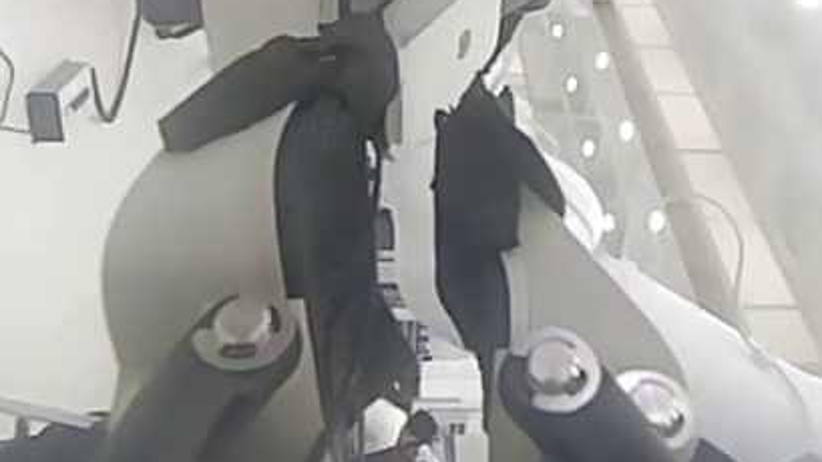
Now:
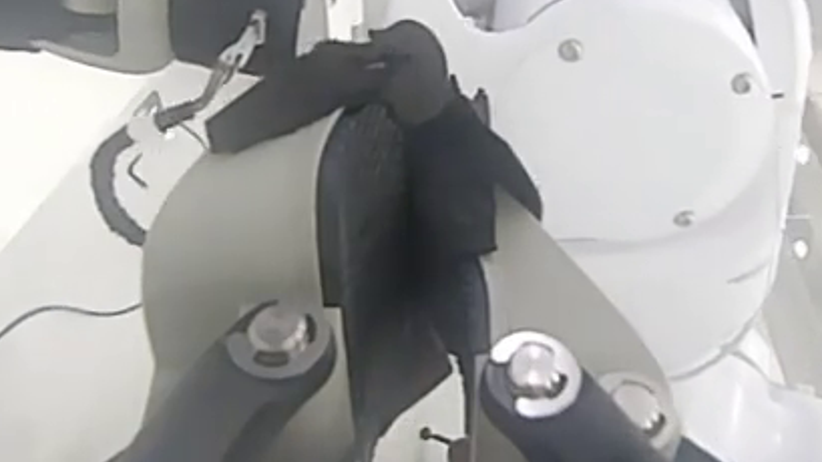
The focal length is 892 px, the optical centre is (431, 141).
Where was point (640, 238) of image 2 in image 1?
hidden
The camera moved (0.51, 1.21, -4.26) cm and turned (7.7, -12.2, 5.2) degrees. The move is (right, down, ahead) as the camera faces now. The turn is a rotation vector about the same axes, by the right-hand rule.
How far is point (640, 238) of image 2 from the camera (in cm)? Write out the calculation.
In image 1: hidden, so can't triangulate
Depth ≈ 26.1 cm
